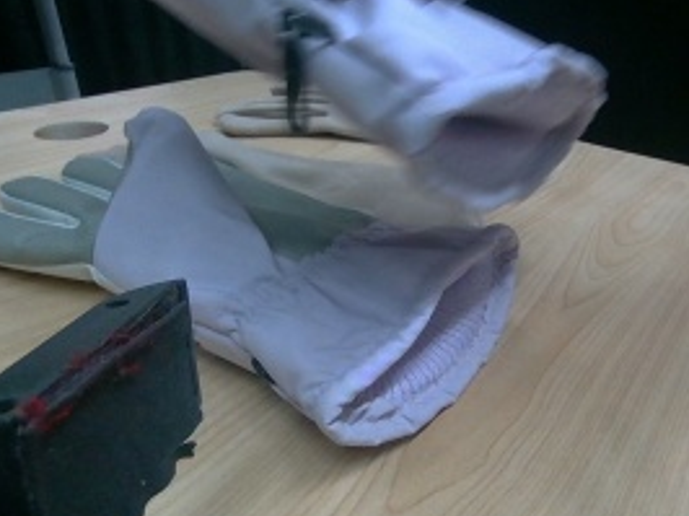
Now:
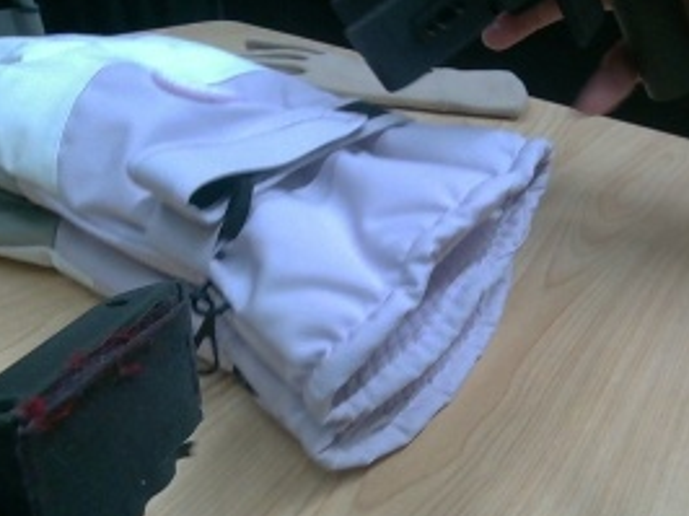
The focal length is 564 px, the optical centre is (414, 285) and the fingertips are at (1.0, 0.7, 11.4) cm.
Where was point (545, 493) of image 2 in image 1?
[568, 498]
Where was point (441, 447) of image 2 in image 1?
[467, 456]
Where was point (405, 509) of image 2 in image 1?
[433, 512]
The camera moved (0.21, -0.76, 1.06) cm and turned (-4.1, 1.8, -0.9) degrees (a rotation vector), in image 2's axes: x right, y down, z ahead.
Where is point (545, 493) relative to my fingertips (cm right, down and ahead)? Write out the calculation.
In image 1: (568, 498)
Lens distortion: small
With the camera's turn undone = (568, 498) rotated by (4.1, -1.8, 0.9) degrees = (543, 454)
Disparity in y = 454 − 493 = -39 px
Pixels from centre = 454 − 285 = 169 px
Depth = (focal length × move down − pixels from centre × move ahead) ÷ disparity = (564 × (-0.76) − 169 × 1.06) ÷ (-39) = (-428.64 − 179.14) ÷ (-39) = -607.78 ÷ (-39) = 15.6 cm
Right of the camera = (x − centre x) × depth ÷ focal length = (545 − 414) × 15.6 ÷ 564 = 3.6 cm
Down from the camera = (y − centre y) × depth ÷ focal length = (493 − 285) × 15.6 ÷ 564 = 5.8 cm
Offset = (right, down, depth) − fingertips = (3.6, 5.8, 15.6) − (1.0, 0.7, 11.4) = (2.6, 5.1, 4.2) cm
Between the fingers? no
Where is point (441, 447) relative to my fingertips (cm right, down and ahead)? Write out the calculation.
In image 1: (467, 456)
Lens distortion: small
With the camera's turn undone = (467, 456) rotated by (4.1, -1.8, 0.9) degrees = (446, 413)
Disparity in y = 413 − 447 = -34 px
Pixels from centre = 413 − 285 = 128 px
Depth = (focal length × move down − pixels from centre × move ahead) ÷ disparity = (564 × (-0.76) − 128 × 1.06) ÷ (-34) = (-428.64 − 135.68) ÷ (-34) = -564.32 ÷ (-34) = 16.6 cm
Right of the camera = (x − centre x) × depth ÷ focal length = (441 − 414) × 16.6 ÷ 564 = 0.8 cm
Down from the camera = (y − centre y) × depth ÷ focal length = (447 − 285) × 16.6 ÷ 564 = 4.8 cm
Offset = (right, down, depth) − fingertips = (0.8, 4.8, 16.6) − (1.0, 0.7, 11.4) = (-0.2, 4.1, 5.2) cm
Between the fingers? no
